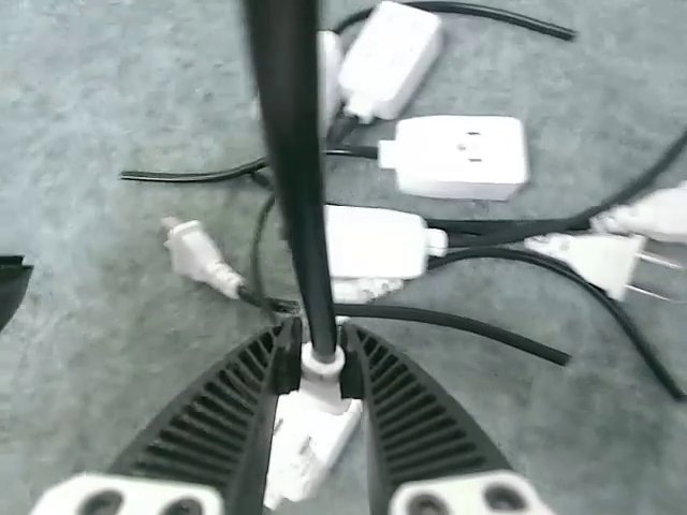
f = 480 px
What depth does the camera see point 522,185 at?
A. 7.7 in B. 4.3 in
A.
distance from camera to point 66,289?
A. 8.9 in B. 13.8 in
A.
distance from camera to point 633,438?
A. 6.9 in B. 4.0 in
A.
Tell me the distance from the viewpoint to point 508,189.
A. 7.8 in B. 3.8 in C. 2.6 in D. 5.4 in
A.
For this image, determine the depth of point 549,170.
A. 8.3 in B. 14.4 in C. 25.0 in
A.
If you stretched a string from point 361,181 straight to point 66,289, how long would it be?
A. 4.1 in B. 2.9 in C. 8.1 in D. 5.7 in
D.
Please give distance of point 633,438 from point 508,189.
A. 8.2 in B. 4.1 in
B.
